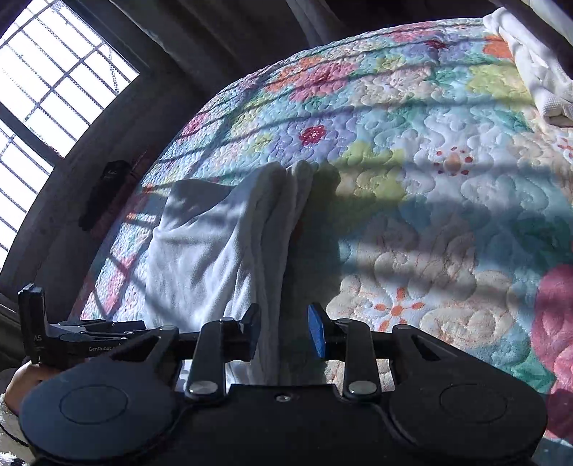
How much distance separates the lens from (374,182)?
0.918ft

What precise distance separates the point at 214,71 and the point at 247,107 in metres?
0.72

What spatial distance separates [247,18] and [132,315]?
4.907 feet

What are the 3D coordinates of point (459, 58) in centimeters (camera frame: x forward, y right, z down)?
(31.6, 29.3, -30.4)

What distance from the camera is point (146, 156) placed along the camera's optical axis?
0.97 m

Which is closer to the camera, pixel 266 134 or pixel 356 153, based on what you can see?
pixel 356 153

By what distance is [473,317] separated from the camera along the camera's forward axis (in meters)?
0.15

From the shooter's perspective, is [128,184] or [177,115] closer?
[128,184]

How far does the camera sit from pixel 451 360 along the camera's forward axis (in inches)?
2.34

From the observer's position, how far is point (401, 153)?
0.918 feet

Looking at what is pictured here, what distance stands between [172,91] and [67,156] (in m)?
0.66

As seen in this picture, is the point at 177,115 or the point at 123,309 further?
the point at 177,115

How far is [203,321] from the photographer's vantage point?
0.847ft

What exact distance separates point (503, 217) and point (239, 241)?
244mm

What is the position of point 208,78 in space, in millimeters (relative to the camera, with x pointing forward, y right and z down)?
(1174, -392, -791)

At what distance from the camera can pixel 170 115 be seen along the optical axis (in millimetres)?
1254

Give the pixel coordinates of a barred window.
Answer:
(43,92)

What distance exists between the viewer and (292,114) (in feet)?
1.56
